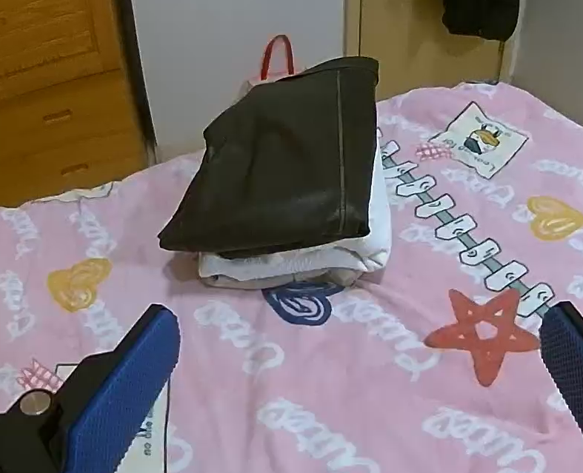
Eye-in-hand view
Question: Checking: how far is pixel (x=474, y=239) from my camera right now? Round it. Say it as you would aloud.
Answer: Sixty-eight centimetres

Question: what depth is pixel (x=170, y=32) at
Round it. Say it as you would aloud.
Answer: One hundred fifty-one centimetres

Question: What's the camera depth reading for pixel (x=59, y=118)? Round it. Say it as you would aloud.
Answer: One hundred thirty-seven centimetres

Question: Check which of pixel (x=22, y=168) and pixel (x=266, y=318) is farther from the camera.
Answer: Pixel (x=22, y=168)

